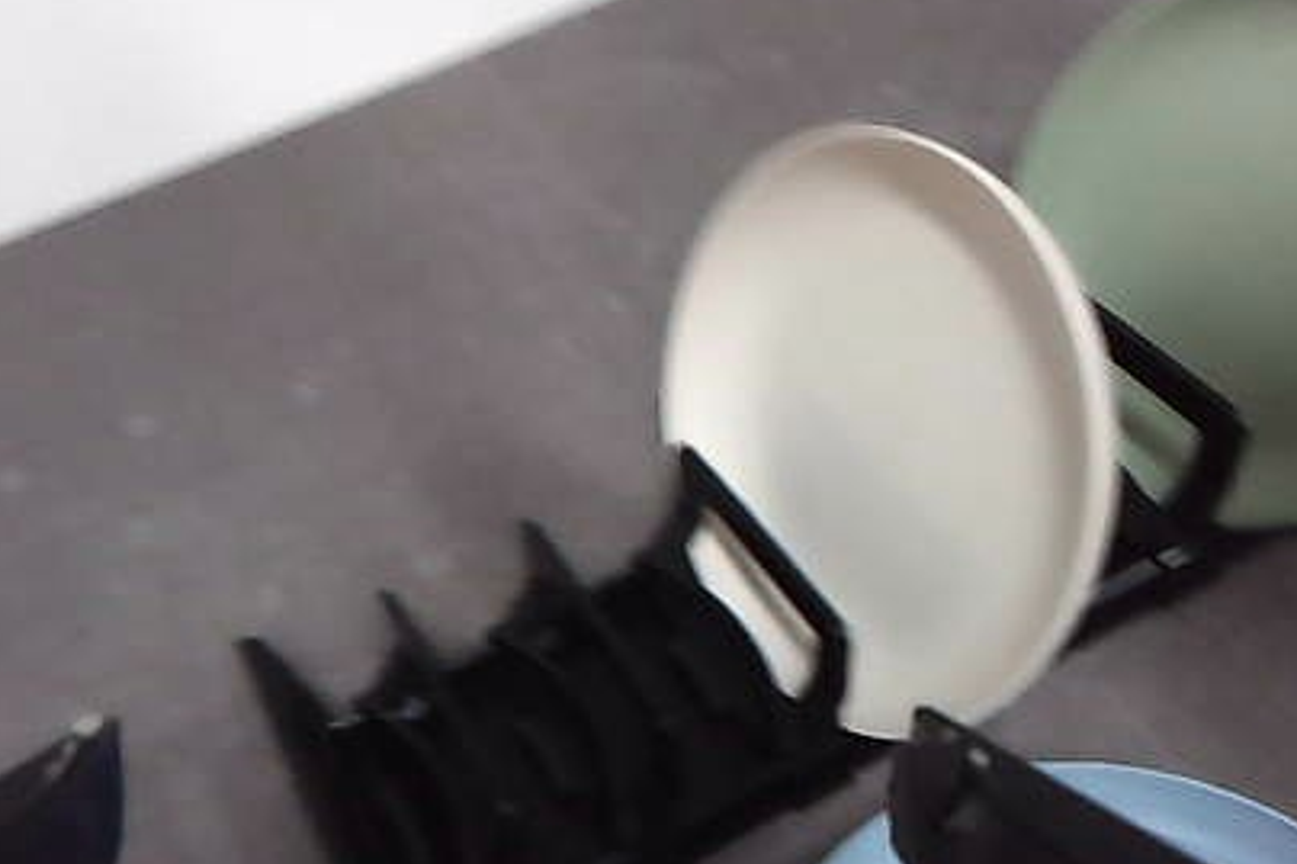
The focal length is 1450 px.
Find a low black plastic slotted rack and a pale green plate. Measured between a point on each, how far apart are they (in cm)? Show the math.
Low black plastic slotted rack: at (499, 794), depth ≈ 51.2 cm
Pale green plate: at (1269, 168), depth ≈ 50.1 cm
Offset across the image ≈ 34.2 cm
Depth offset = 51.2 - 50.1 = 1.1 cm
Total distance = √(offset across the image² + depth offset²) = √(34.2² + 1.1²) = 34.2 cm
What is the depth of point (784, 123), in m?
0.762
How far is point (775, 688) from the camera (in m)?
0.506
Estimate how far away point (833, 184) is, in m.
0.476
